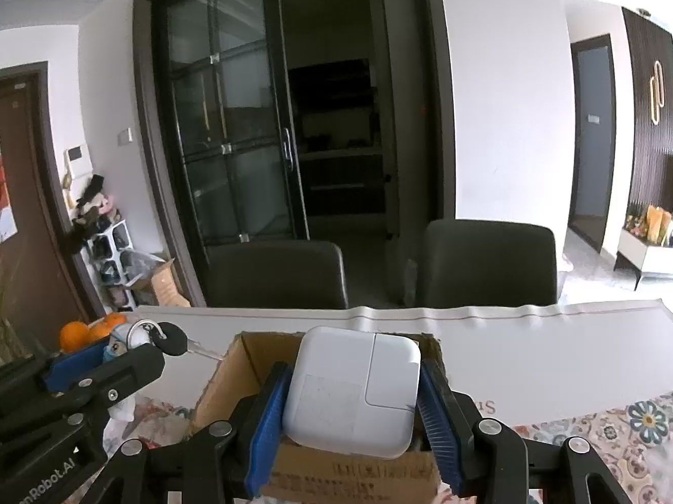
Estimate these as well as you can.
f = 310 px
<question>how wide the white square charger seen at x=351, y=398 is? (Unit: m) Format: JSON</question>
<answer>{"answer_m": 0.042}</answer>
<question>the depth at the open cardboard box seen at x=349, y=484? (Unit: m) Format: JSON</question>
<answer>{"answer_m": 0.244}</answer>
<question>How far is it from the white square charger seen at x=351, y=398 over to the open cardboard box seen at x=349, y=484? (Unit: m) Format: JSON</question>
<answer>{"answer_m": 0.204}</answer>
